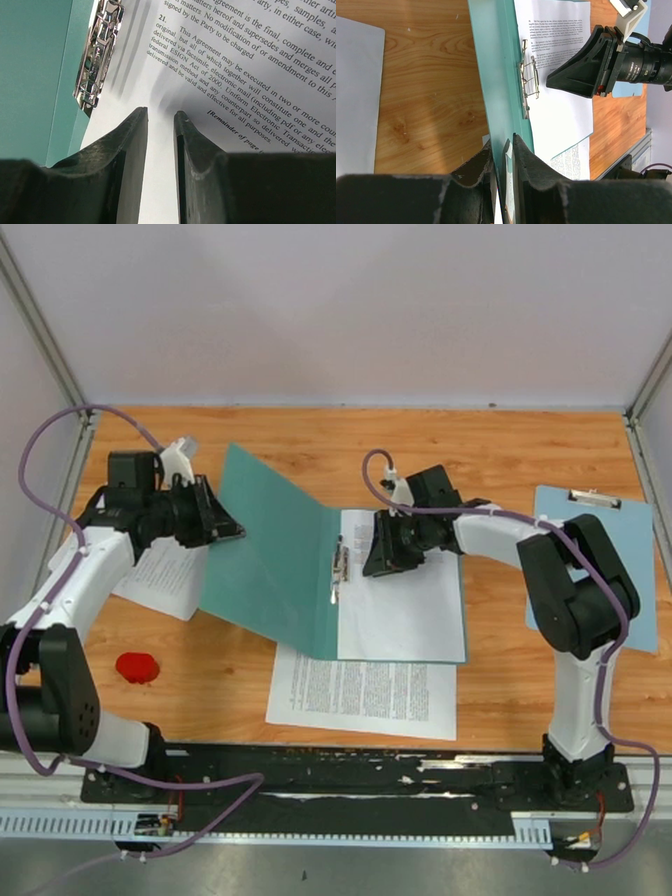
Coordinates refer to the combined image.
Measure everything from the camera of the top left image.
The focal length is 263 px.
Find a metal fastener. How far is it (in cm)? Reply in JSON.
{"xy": [100, 47], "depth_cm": 15.7}
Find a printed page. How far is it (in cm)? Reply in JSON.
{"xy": [281, 28], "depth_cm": 10.6}
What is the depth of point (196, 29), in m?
0.127
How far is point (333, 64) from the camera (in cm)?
10.1
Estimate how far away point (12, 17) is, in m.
0.159
